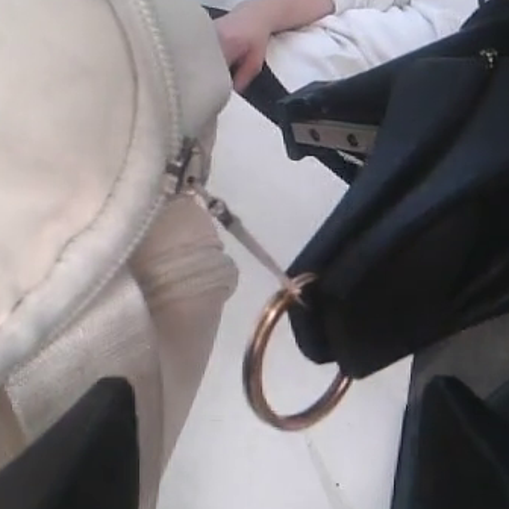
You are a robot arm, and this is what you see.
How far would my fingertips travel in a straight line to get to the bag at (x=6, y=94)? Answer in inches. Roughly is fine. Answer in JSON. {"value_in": 3}
